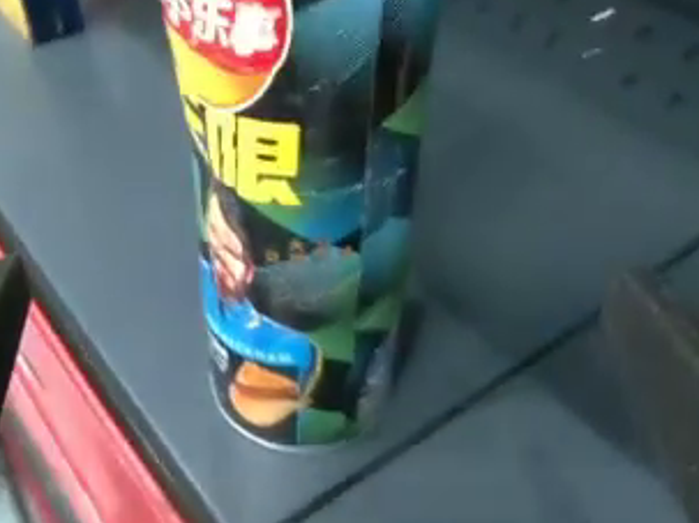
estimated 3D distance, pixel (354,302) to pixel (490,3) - 29.5 cm
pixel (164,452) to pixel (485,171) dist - 21.4 cm
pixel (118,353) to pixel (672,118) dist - 29.0 cm
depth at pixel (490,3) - 45.6 cm
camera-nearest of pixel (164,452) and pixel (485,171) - pixel (164,452)
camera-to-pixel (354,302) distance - 22.0 cm
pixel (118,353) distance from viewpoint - 29.9 cm
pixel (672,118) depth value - 39.9 cm
